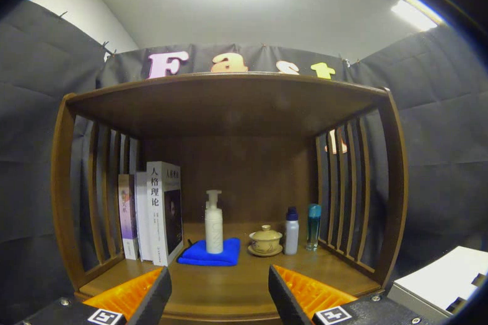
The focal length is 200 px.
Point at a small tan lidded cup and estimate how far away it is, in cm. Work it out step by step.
Pixel: (265, 241)
Edges: (249, 241), (280, 241)
Size in the image = 280 − 249 = 31 px
Actual size ≈ 7.5 cm
Depth = focal length × actual size / size in the image = 200 × 7.5 / 31 = 48.4 cm
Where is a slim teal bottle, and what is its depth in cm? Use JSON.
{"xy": [313, 226], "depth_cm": 48.6}
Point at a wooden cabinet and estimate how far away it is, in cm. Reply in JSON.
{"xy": [224, 108], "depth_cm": 34.5}
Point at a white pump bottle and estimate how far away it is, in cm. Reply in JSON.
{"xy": [213, 228], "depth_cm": 47.5}
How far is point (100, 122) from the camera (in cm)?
36.5
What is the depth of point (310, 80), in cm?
22.3
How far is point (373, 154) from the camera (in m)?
0.949
